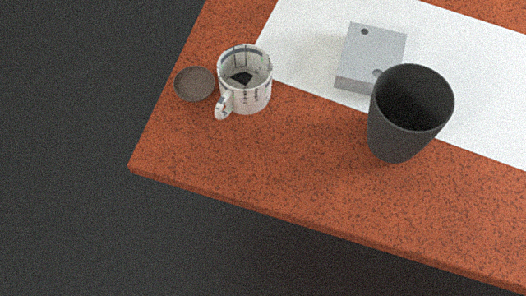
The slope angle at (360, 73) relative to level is 0°.
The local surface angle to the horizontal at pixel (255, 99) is 89°.
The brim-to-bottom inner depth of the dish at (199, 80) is 12 mm.
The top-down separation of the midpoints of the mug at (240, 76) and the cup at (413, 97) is 222 mm.
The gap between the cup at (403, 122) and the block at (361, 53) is 22 mm.
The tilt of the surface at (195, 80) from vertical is 90°.
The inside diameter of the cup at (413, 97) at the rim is 94 mm.
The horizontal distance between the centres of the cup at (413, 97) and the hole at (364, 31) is 168 mm.
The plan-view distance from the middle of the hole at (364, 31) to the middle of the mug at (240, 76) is 197 mm.
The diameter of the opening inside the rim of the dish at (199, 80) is 59 mm.
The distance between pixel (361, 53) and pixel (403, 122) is 118 mm.
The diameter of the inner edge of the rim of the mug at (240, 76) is 73 mm.
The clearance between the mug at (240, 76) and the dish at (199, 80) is 9 mm.
